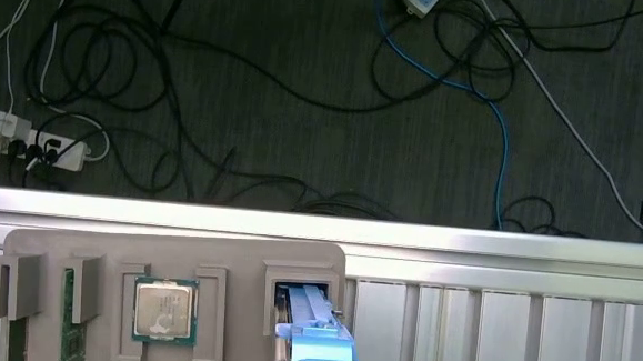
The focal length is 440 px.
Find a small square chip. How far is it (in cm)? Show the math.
Location: (166, 302)
Edge pixels: (135, 308), (195, 312)
Apparent size = sqrt((195 - 135)^2 + (312 - 308)^2) = 60 px
Actual size: about 3.4 cm
Depth = focal length * actual size / apparent size = 440 * 3.4 / 60 = 24.9 cm
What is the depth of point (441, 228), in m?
0.27
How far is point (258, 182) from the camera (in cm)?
107.3
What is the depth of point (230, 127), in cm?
107.2
